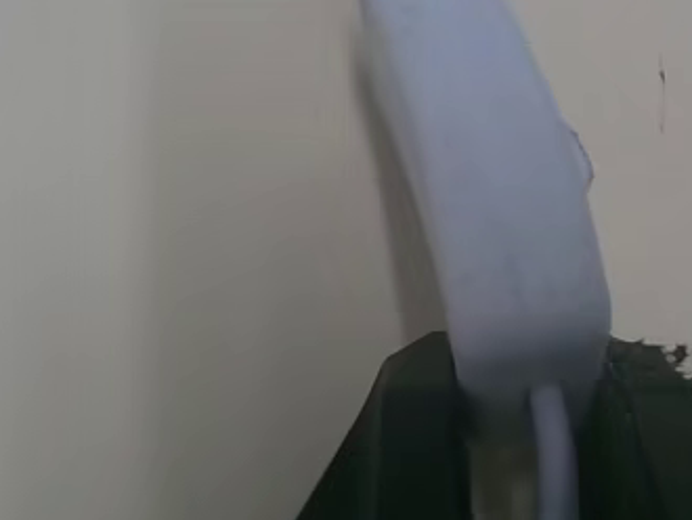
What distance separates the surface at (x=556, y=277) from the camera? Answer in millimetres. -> 76 millimetres
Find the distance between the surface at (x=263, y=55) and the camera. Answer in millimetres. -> 128 millimetres
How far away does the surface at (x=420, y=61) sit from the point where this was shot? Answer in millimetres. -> 88 millimetres
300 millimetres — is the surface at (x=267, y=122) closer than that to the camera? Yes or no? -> Yes
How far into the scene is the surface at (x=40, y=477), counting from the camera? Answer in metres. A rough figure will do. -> 0.11 metres
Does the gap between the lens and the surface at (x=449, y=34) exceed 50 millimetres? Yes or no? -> Yes
